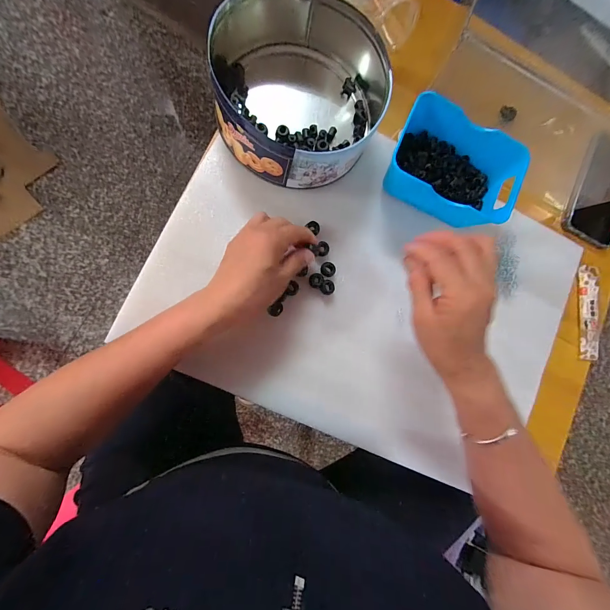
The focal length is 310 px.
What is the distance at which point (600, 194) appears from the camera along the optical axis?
18.31 inches

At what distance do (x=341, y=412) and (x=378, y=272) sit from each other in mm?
177

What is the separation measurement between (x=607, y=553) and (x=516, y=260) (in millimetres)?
1234

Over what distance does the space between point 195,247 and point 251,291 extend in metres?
0.111

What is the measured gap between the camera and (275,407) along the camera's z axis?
0.365 m

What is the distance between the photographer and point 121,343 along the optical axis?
0.271m

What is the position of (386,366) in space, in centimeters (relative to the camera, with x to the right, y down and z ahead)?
(9.9, 7.4, 37.5)

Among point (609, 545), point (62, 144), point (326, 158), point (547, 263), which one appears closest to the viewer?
point (326, 158)

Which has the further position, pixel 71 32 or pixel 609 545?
pixel 609 545

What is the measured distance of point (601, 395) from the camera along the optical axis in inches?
39.76

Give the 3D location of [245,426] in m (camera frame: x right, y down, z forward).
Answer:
(-0.160, 0.327, 0.834)

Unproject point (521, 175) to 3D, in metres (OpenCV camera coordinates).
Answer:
(0.251, -0.150, 0.359)

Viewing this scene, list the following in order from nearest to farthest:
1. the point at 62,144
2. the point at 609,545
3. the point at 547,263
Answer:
the point at 547,263 < the point at 62,144 < the point at 609,545

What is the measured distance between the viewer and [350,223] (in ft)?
1.291

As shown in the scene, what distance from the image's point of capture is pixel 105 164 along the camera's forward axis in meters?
0.856

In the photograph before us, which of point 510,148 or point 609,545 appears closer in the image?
point 510,148

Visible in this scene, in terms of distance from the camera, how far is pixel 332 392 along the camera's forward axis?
0.374m

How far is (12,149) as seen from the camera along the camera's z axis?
2.747 feet

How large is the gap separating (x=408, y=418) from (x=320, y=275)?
199mm

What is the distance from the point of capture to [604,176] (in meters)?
0.461

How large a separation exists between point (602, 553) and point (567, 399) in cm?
104.0

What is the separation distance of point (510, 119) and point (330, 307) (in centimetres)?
39.2
